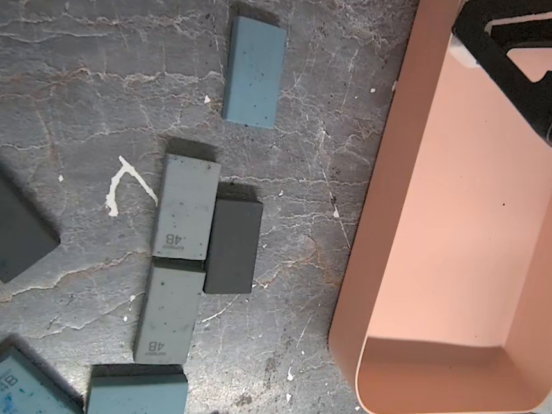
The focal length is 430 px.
Measured across, the blue eraser located at (255, 45) comes to 2.5 cm.
